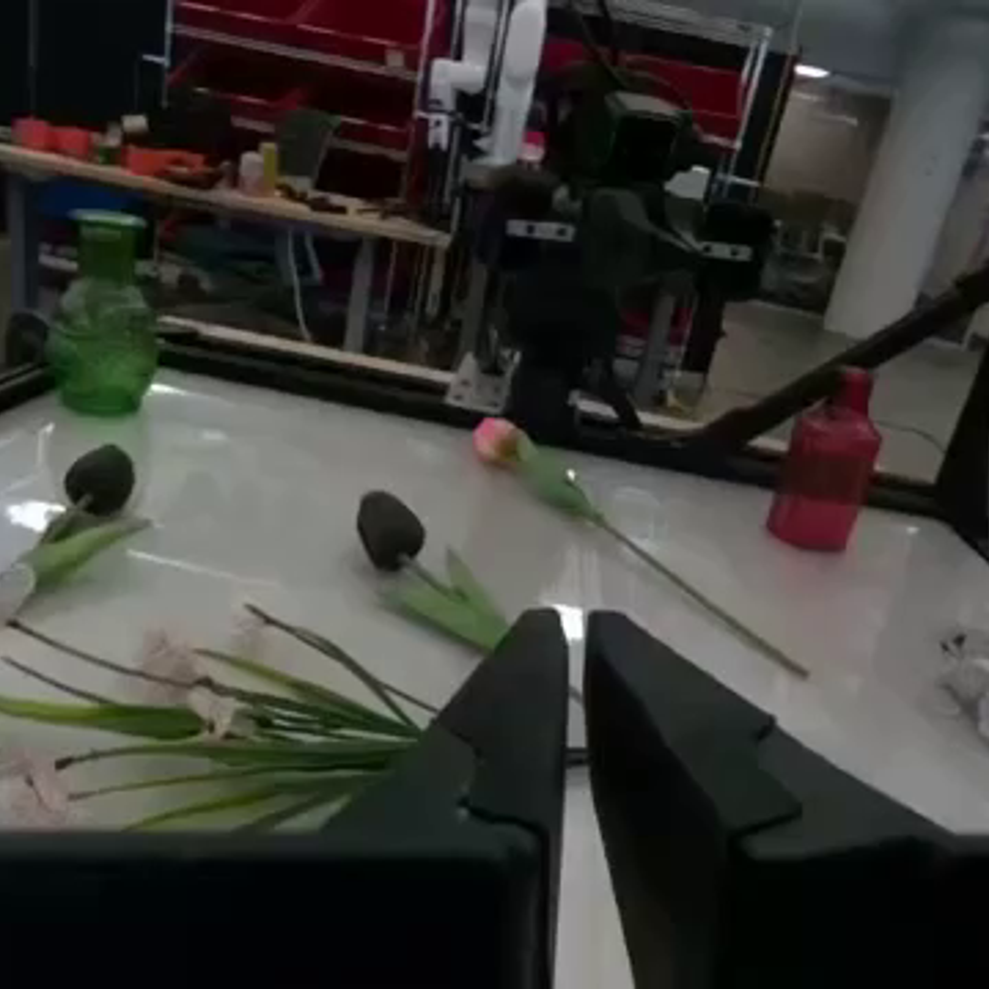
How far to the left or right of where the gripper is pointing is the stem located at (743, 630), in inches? Right 5.0 in
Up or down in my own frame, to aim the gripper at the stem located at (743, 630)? Down
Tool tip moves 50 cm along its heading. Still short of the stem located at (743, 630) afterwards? No
